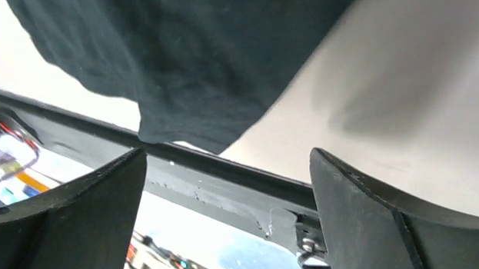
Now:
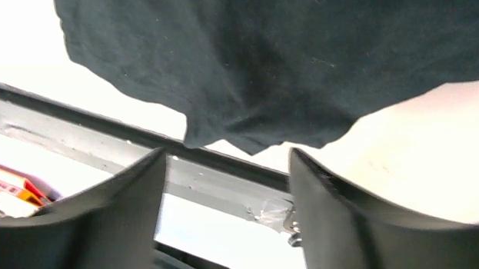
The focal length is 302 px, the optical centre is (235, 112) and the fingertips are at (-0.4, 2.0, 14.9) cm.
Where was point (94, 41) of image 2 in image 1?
[51, 37]
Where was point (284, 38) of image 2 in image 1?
out of view
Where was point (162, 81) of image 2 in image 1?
[109, 69]
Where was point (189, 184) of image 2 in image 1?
[196, 195]
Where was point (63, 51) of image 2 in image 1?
[37, 53]
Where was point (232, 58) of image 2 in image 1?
[124, 23]
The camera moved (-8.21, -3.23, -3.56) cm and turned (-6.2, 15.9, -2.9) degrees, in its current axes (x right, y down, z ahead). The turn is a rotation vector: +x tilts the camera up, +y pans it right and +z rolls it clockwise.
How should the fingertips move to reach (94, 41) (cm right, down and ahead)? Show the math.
In image 1: (51, 37)
Lens distortion: small
Without the rotation = (51, 37) rotated by (6.2, -15.9, 2.9) degrees = (-97, -39)
Disparity in x = -97 - 94 = -191 px
Pixels from centre = -97 - 235 = -332 px
Depth = (focal length × move right - pixels from centre × move ahead) / disparity = (302 × (-8.21) - (-332) × (-3.56)) / (-191) = (-2479.42 - 1181.92) / (-191) = -3661.34 / (-191) = 19.2 cm
Right of the camera = (x - centre x) × depth / focal length = (94 - 235) × 19.2 / 302 = -9.0 cm
Down from the camera = (y - centre y) × depth / focal length = (41 - 112) × 19.2 / 302 = -4.5 cm
From the fingertips = (right, down, depth) - fingertips = (-9.0, -4.5, 19.2) - (-0.4, 2.0, 14.9) = (-8.6, -6.5, 4.3) cm
If I closed now, would that point be between the fingertips? no
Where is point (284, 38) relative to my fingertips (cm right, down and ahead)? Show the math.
In image 1: out of view, so can't triangulate
Depth ≈ 14.0 cm
Right of the camera = (x - centre x) × depth / focal length = (284 - 235) × 14.0 / 302 = 2.3 cm
Down from the camera = (y - centre y) × depth / focal length = (38 - 112) × 14.0 / 302 = -3.4 cm
From the fingertips = (right, down, depth) - fingertips = (2.3, -3.4, 14.0) - (-0.4, 2.0, 14.9) = (2.7, -5.4, -0.9) cm
If I closed now, would that point be between the fingertips? no
